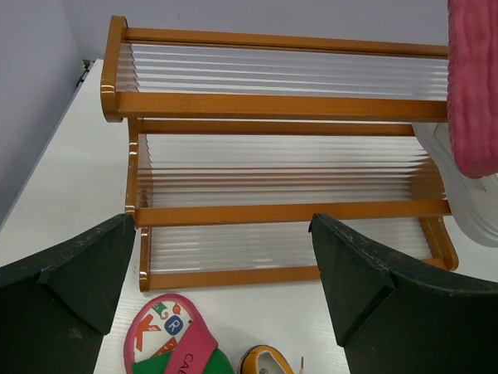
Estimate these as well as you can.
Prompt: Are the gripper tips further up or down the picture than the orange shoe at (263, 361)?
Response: Up

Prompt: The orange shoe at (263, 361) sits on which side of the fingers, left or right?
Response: Right

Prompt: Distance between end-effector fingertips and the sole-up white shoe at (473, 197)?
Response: Roughly 35cm

